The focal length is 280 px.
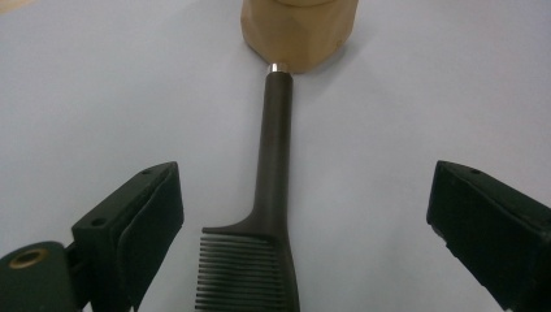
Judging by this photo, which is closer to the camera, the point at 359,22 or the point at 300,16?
the point at 300,16

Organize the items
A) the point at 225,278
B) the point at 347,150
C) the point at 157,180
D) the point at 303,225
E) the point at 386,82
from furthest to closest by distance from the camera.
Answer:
the point at 386,82 → the point at 347,150 → the point at 303,225 → the point at 225,278 → the point at 157,180

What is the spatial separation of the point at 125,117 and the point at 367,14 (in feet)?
0.716

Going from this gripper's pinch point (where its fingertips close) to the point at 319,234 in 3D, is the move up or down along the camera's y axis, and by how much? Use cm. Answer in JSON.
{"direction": "down", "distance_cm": 3.7}

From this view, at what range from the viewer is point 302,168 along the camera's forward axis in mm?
178

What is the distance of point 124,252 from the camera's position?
0.206 feet

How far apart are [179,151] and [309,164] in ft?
0.267

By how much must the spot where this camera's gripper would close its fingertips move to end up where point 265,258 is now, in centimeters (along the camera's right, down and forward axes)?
(-1.5, 4.4, 2.8)

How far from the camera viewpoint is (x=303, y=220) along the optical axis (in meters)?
0.164

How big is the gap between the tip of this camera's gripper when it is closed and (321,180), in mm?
65

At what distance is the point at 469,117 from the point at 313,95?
12.0cm

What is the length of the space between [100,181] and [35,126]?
5.8 cm

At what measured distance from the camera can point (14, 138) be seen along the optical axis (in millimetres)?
167

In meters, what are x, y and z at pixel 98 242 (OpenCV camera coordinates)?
(-0.038, 0.018, 0.059)

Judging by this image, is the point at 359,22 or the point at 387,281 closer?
the point at 387,281

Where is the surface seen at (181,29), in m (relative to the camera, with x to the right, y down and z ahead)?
(-0.075, -0.100, 0.221)

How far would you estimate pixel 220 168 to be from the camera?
6.78 inches

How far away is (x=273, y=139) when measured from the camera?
0.544 ft

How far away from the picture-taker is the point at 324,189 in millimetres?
173

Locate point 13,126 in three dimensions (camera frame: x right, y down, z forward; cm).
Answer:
(-15.9, -1.8, 17.0)

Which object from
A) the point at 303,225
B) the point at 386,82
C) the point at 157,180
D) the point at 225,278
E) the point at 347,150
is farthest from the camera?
the point at 386,82

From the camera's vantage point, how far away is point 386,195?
0.576ft

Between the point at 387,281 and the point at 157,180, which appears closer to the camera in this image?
the point at 157,180

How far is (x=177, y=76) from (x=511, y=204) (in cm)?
19.6

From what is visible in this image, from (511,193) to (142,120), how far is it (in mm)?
186

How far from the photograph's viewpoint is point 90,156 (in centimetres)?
16.7

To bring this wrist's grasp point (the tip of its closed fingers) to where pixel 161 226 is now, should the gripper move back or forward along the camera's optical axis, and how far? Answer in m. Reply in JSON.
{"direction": "back", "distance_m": 0.033}
